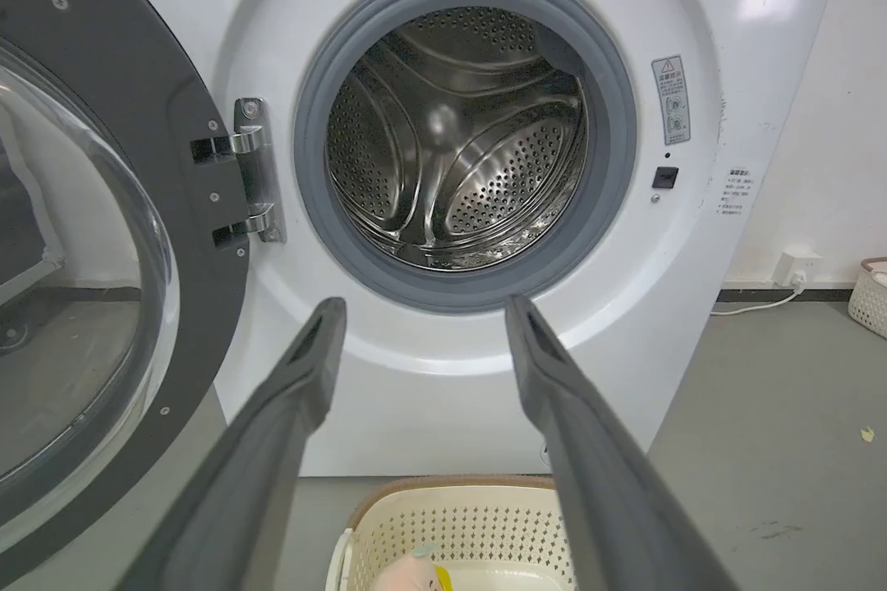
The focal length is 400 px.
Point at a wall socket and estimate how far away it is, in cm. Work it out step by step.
Position in the image: (797, 261)
Edges: (789, 287), (805, 244)
Span in the image = √((805 − 789)² + (287 − 244)²) = 46 px
True span ≈ 12.1 cm
Distance from the camera = focal length × true span / span in the image = 400 × 12.1 / 46 = 105.2 cm
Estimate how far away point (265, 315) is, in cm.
45.6
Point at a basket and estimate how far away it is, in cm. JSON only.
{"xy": [488, 518], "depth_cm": 49.3}
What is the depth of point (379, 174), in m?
0.725
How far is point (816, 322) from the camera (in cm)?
104.3
